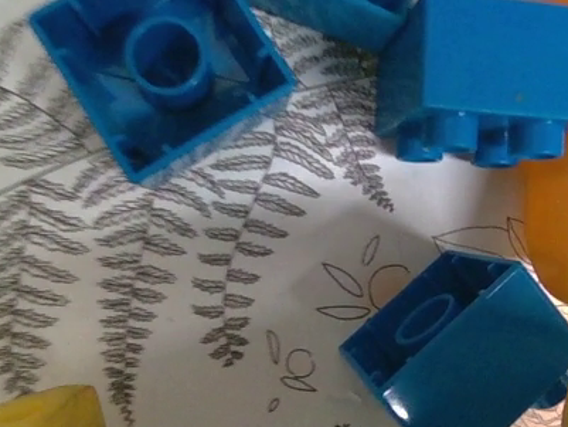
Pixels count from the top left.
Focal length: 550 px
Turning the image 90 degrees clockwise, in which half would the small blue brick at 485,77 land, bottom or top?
Bottom.

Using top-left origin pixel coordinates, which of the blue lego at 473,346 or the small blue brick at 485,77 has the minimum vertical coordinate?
The small blue brick.

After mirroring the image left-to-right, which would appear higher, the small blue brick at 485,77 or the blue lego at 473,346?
The small blue brick.

